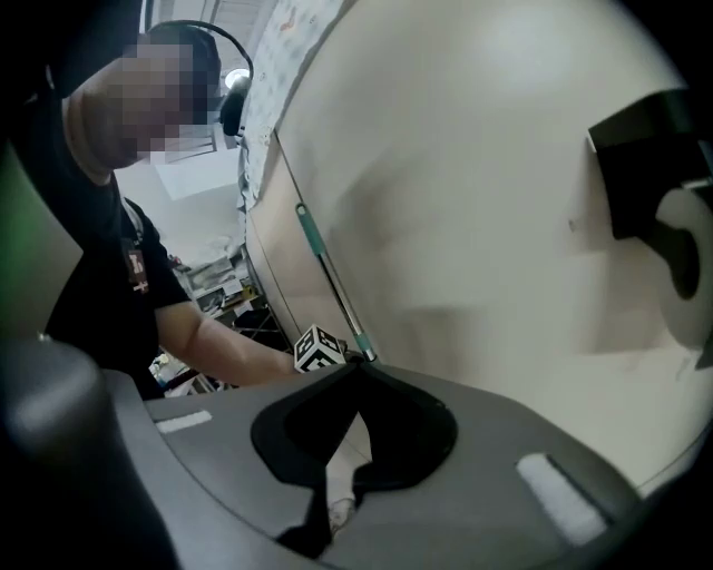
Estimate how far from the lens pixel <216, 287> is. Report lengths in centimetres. Somewhere near 231.2 cm.
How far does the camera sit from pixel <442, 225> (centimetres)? Roughly 18.7 cm.
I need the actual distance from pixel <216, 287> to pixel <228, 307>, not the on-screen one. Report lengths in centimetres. I get 39.7 cm.
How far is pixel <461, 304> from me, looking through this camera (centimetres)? Roughly 21.0 cm.
